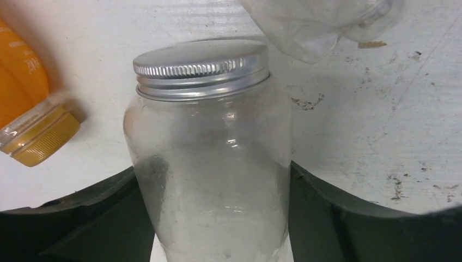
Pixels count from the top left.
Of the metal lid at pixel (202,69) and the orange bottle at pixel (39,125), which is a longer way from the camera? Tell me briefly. Looks like the orange bottle.
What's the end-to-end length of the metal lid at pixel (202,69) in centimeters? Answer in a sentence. It comes to about 6.5 centimetres.
